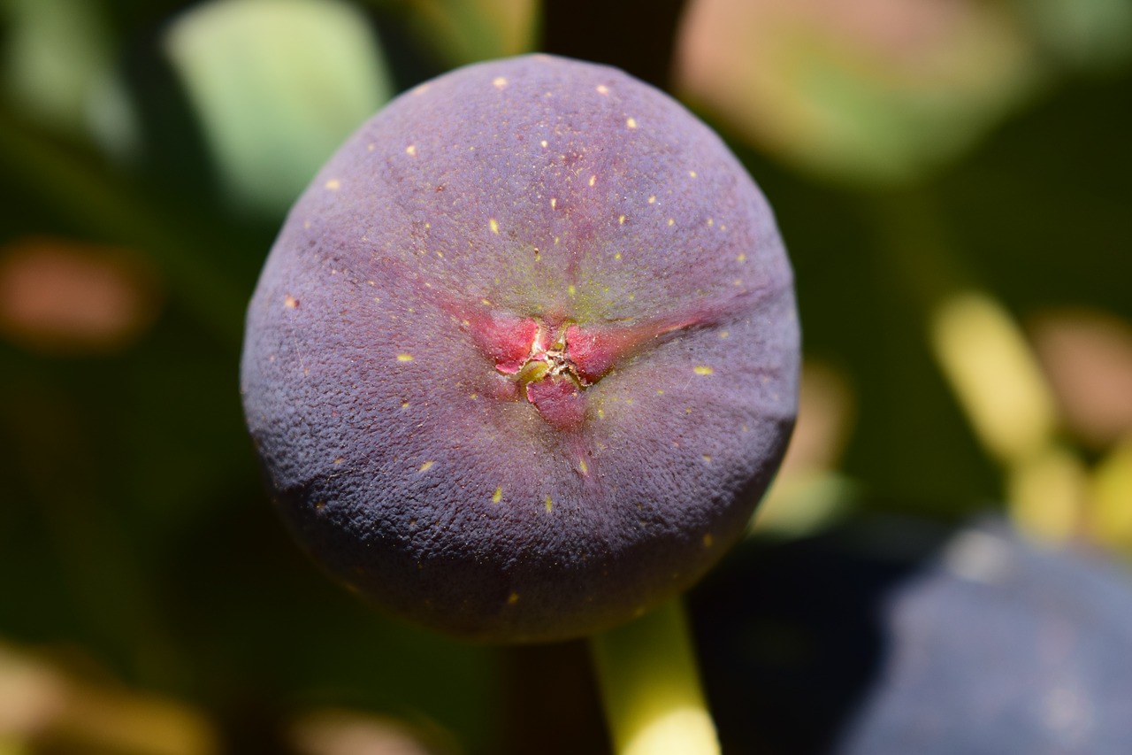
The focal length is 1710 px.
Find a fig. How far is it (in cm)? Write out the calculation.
Pixel: (522, 355)
Opposite edges: (432, 627), (622, 73)
Apparent size = √((622 - 432)² + (627 - 73)²) = 586 px
Real size ≈ 4.6 cm
Depth = focal length × real size / apparent size = 1710 × 4.6 / 586 = 13.4 cm
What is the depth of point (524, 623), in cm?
13.8
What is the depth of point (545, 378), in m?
0.133
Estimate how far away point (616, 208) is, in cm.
13.3
